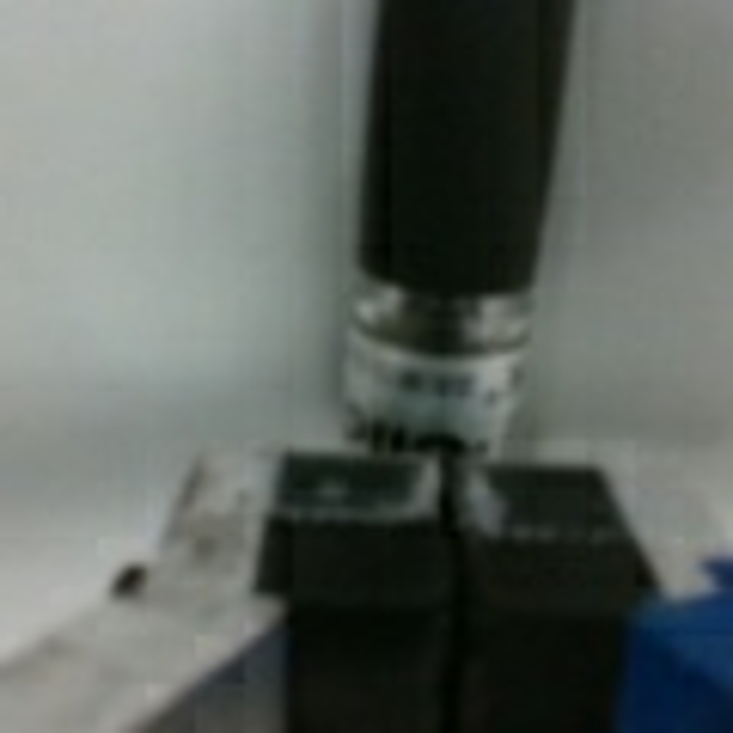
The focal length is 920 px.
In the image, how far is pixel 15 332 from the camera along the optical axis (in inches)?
2.79

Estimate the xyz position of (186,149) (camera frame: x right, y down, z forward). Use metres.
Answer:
(-0.014, -0.017, 0.064)

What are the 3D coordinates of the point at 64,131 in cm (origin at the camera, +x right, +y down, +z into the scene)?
(-2.3, -1.8, 6.4)

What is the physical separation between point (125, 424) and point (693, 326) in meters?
0.044

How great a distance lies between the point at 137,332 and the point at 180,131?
0.016 metres

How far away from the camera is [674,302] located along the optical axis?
6.7 cm

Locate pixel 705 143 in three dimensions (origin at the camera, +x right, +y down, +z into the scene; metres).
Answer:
(0.020, -0.017, 0.062)

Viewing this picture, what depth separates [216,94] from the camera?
2.45 inches

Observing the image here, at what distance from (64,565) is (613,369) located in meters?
0.049

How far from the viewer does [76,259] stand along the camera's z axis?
0.068 meters

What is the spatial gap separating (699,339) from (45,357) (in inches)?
1.94

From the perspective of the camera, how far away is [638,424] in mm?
71

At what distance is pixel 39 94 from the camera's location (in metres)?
0.063

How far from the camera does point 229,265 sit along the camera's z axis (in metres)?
0.067

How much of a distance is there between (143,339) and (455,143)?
0.100 feet

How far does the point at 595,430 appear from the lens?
0.071 metres

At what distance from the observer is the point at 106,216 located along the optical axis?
66 millimetres
